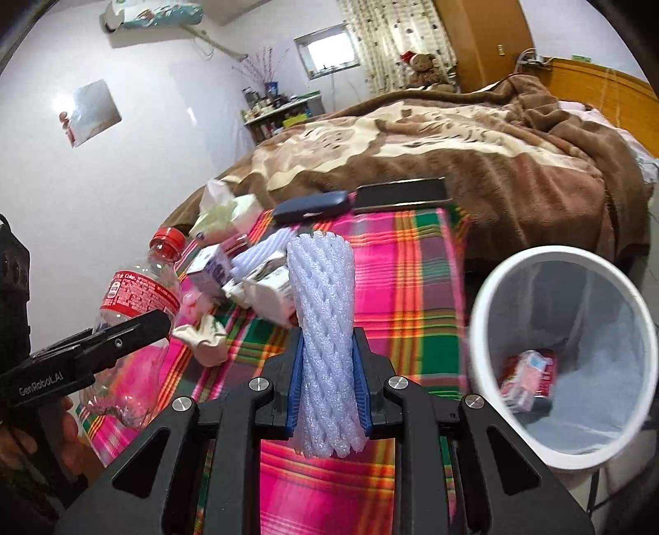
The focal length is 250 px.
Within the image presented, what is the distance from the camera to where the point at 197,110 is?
1.585 meters

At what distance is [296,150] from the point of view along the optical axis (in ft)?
3.373

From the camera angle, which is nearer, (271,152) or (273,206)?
(273,206)

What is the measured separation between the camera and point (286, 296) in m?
0.247

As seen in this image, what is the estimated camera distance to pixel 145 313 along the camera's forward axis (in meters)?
0.121

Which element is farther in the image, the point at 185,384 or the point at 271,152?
the point at 271,152

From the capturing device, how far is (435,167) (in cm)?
51.2

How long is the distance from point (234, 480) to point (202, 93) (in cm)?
246.1

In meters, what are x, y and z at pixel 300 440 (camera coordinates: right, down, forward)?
(-0.009, 0.066, 0.084)

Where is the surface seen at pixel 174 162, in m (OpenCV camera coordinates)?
(-1.057, -0.785, 1.458)

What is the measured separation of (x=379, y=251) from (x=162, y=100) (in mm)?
2000

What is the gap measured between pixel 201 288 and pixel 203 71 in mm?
2407

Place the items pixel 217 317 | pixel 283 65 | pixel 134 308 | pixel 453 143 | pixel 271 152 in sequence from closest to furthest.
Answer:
pixel 134 308 < pixel 217 317 < pixel 453 143 < pixel 271 152 < pixel 283 65

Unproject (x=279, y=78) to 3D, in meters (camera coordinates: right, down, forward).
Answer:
(-0.470, -2.074, 2.098)

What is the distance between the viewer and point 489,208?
0.458 metres

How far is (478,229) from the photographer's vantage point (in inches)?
18.58

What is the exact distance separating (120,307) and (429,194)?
0.395 m

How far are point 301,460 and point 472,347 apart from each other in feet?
0.531

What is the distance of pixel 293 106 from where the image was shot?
200.7cm

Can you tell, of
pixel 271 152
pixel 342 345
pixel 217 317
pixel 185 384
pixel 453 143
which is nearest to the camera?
pixel 342 345

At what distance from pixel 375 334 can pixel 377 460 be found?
0.113 m

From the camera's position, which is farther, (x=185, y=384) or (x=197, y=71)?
(x=197, y=71)

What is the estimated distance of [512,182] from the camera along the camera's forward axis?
438 mm
